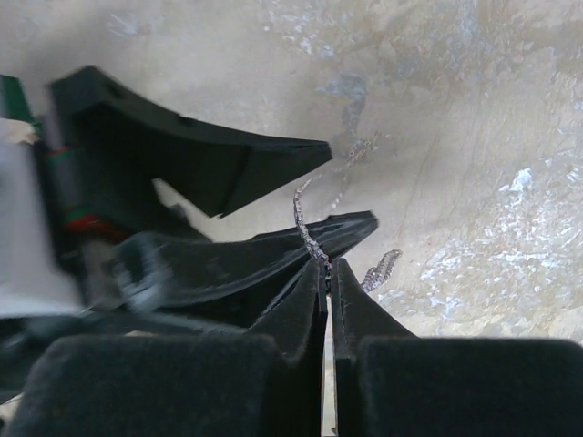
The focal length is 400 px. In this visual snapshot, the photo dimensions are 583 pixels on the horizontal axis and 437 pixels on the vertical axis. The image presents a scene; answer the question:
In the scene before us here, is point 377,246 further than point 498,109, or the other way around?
point 377,246

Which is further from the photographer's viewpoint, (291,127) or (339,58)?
(291,127)

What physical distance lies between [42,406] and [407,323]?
28.3cm

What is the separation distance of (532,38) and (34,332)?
0.27 meters

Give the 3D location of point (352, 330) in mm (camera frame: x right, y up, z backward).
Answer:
(12, -23, -79)

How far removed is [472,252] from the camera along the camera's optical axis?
0.26 m

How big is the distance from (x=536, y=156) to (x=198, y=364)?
0.835 ft

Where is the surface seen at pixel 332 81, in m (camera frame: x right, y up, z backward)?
(0.027, 0.087, -0.251)

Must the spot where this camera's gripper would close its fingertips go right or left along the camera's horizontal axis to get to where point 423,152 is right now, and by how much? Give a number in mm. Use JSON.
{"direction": "right", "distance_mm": 70}

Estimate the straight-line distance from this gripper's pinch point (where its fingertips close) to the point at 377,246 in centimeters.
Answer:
13.5

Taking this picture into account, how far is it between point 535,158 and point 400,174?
8.2 centimetres

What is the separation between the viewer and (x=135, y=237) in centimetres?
11.6

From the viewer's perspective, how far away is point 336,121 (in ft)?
0.85

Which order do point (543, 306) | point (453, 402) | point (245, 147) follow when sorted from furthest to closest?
1. point (543, 306)
2. point (245, 147)
3. point (453, 402)

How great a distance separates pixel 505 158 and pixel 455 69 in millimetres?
62

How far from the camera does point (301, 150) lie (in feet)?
0.66

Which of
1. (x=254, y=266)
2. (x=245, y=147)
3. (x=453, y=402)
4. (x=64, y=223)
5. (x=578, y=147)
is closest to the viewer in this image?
(x=453, y=402)

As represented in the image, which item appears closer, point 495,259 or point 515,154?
point 515,154

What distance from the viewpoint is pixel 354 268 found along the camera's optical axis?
28.6 cm

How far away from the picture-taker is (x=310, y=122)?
26.3 cm

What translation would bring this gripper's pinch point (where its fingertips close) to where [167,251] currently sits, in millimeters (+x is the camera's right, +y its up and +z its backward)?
(-50, 8, 31)

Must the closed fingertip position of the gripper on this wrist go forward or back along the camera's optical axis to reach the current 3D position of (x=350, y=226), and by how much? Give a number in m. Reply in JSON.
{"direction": "forward", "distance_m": 0.030}

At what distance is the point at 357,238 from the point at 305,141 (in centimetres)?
5.8

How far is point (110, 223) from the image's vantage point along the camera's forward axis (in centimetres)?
12.8

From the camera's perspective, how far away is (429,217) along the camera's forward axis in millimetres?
258

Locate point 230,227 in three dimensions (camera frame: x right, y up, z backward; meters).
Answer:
(-0.046, -0.007, -0.306)

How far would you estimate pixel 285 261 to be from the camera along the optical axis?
0.15 metres
